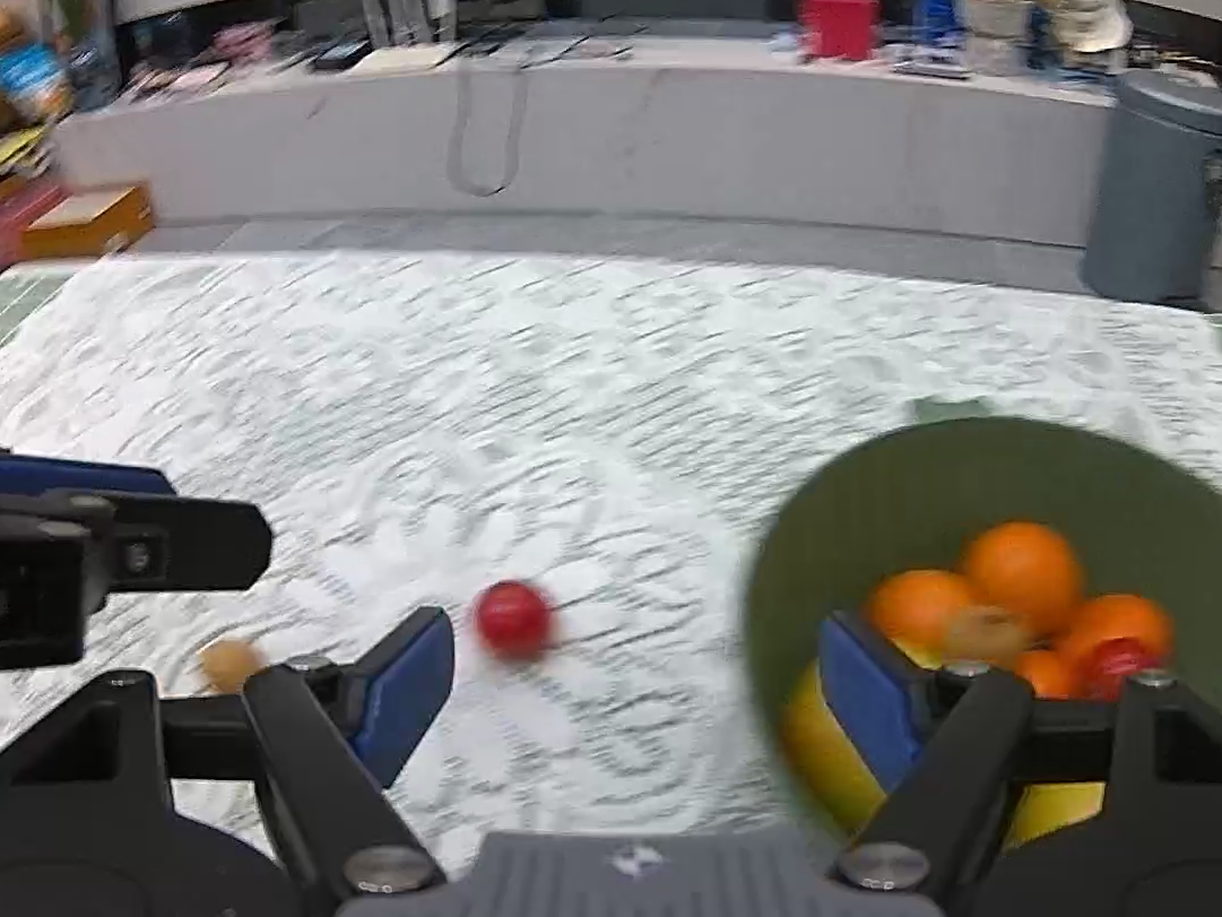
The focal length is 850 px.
The image puts the red fruit at x=511, y=613 at a depth of 11.8 inches.
The physical width of the red fruit at x=511, y=613 comes out to 1.1 inches.
